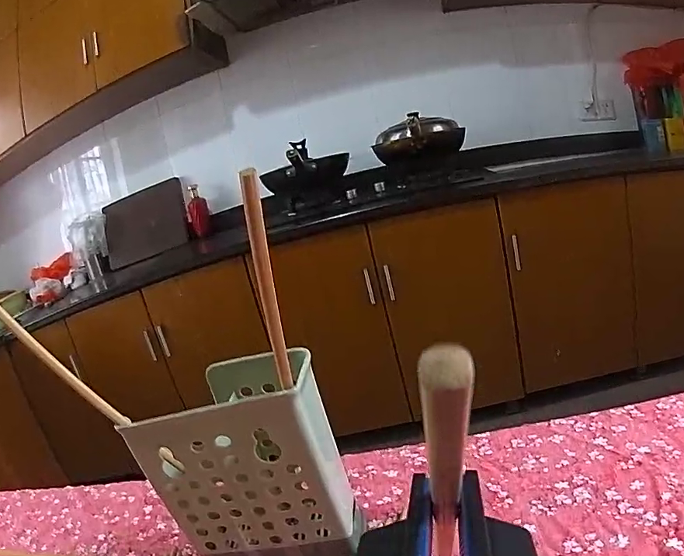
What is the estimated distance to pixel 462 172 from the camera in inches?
64.55

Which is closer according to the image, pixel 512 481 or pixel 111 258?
pixel 512 481

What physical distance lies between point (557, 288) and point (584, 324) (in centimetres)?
15.9

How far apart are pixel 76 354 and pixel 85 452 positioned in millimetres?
438

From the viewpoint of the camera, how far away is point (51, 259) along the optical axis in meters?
2.13

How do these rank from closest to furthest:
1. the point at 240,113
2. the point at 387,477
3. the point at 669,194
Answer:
the point at 387,477
the point at 669,194
the point at 240,113

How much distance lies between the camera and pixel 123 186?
2014 mm

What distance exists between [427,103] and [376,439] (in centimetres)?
128.4

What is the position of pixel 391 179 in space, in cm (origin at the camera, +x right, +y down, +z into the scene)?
(16.2, -34.2, 163.8)

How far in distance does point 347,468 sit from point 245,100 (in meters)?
1.79

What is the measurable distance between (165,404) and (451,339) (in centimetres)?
100.9

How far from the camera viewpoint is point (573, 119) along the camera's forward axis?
5.703 ft

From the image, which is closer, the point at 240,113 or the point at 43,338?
the point at 43,338

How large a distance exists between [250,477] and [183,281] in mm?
1270

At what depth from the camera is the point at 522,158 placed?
179.0 cm

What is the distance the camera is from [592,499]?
0.28m

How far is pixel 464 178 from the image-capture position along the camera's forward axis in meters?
1.47

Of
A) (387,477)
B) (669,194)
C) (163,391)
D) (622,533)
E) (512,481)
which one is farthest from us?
(163,391)

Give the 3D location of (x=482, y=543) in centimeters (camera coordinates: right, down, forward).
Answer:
(2.5, 5.0, 7.8)

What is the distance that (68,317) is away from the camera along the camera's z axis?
154.1cm

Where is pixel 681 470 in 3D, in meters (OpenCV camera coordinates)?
(0.248, 0.137, 0.267)

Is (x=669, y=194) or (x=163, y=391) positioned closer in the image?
(x=669, y=194)

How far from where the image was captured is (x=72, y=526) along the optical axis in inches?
16.41
